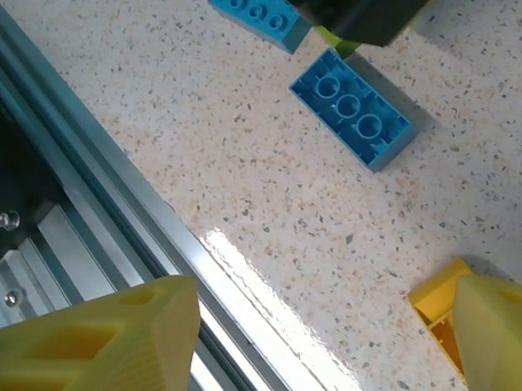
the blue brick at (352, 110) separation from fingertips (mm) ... 152
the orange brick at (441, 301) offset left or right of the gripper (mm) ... right 53
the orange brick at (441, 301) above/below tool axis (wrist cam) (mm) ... down 85
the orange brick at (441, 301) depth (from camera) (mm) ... 200
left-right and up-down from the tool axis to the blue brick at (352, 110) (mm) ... right 15, then down 22
